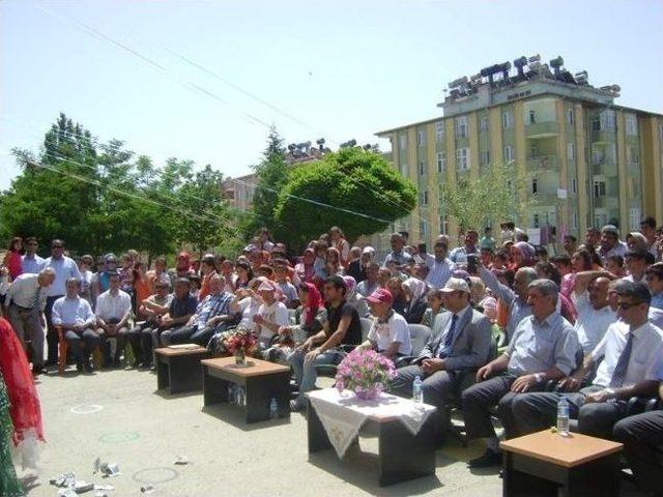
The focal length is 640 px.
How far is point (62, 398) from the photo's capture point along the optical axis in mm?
8820

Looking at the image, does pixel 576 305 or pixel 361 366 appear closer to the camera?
pixel 361 366

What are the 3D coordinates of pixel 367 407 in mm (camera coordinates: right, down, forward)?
(302, 1345, 5434)

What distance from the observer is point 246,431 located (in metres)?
6.94

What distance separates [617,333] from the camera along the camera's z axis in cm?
527

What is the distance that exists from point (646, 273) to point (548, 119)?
40251 mm

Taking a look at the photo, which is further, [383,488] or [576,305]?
[576,305]

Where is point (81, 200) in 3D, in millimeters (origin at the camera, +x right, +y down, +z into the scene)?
(-11328, -2181, 29078)

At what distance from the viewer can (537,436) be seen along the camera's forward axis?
178 inches

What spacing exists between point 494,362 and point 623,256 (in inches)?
135

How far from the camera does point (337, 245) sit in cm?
1256

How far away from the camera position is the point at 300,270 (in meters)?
12.0

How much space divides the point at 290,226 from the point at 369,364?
97.7 ft

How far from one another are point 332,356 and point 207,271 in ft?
15.8

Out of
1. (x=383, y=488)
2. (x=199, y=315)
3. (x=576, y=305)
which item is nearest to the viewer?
(x=383, y=488)

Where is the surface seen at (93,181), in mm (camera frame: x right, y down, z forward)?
(-10638, -2990, 28734)

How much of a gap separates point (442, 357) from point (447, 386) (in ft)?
1.39

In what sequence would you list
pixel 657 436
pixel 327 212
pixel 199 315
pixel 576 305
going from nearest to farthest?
pixel 657 436 → pixel 576 305 → pixel 199 315 → pixel 327 212

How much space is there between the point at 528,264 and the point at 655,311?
3.56 m

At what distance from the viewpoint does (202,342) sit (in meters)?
9.84

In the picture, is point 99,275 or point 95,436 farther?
point 99,275

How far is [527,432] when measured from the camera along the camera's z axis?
5.12 metres

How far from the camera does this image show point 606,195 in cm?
4678
